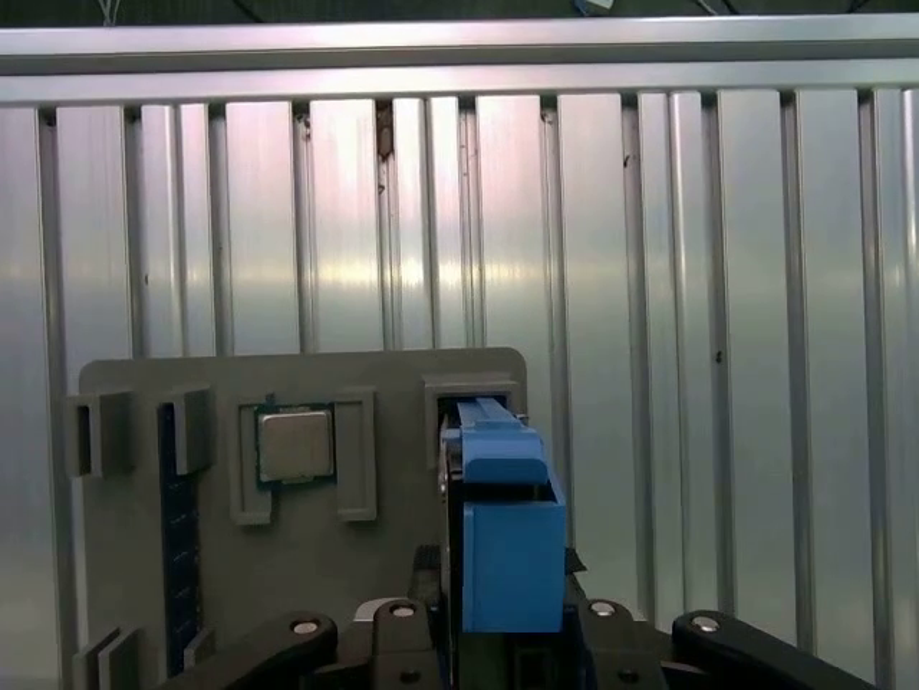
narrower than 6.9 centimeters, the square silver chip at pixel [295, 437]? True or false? true
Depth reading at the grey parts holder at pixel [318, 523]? 26.4 centimeters
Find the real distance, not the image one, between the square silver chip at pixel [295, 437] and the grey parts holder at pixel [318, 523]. 4.3 centimeters
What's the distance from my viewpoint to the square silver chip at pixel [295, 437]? 25.5 centimeters
